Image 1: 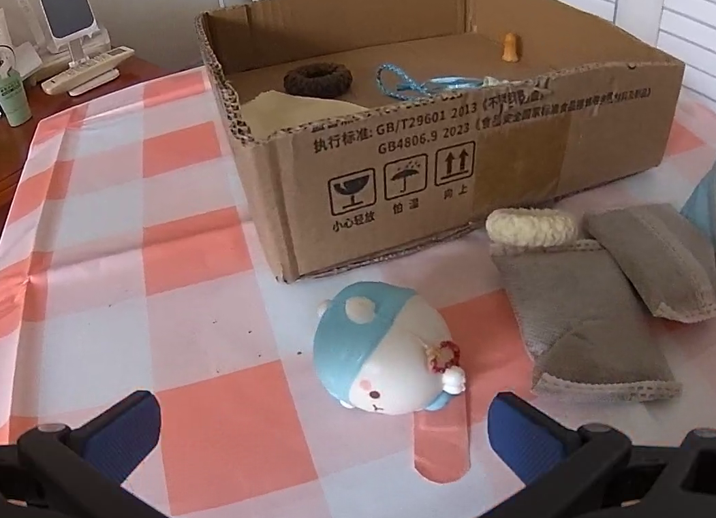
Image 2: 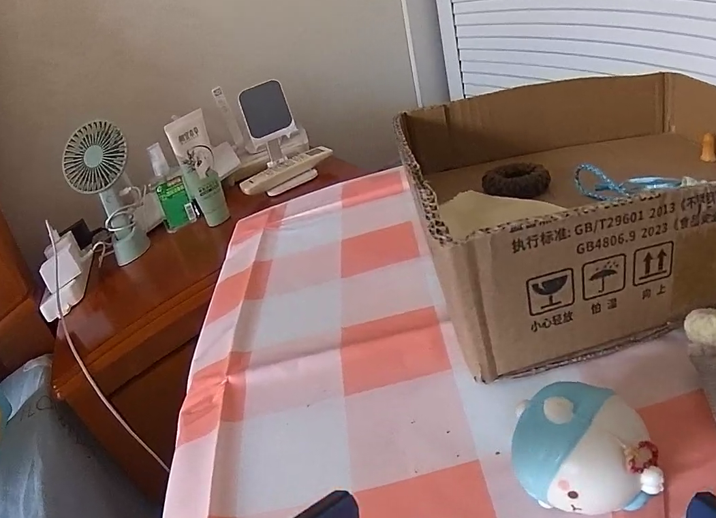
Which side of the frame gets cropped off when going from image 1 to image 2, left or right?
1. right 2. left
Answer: 1. right
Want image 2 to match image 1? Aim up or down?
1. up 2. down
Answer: 2. down
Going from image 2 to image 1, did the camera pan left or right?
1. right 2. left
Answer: 1. right
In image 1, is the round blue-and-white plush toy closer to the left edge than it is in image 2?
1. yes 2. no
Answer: 1. yes
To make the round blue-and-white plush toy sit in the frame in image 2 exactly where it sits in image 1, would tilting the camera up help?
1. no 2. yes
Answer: 1. no
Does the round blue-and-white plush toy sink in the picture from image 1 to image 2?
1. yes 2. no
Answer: 1. yes
